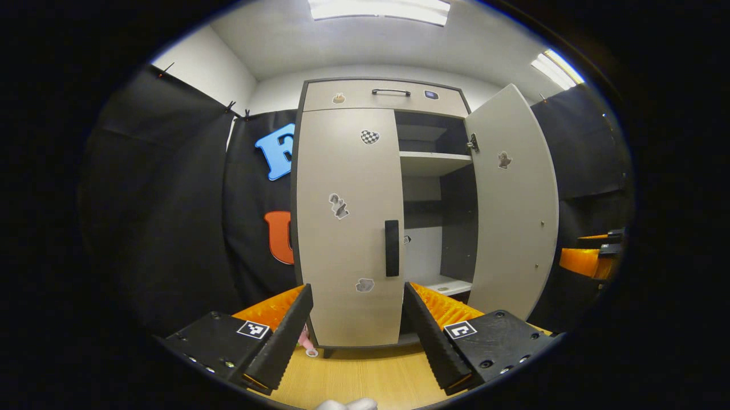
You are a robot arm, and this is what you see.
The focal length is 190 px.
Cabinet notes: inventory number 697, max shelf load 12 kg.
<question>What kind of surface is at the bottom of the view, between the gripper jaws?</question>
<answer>light wood-look surface</answer>
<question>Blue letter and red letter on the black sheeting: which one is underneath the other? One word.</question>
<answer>red</answer>
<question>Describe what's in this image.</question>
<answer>A fisheye view past two black and orange gripper jaws shows a tall beige cabinet with stickers on it and its right door open, with black sheeting and large coloured letters behind it.</answer>
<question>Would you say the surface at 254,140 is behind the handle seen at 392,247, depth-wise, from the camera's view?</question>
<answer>Yes.</answer>
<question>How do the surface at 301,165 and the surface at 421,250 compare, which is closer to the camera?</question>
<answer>surface at 301,165</answer>
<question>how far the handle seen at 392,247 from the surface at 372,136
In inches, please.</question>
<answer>11.9</answer>
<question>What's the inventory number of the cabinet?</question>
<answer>697</answer>
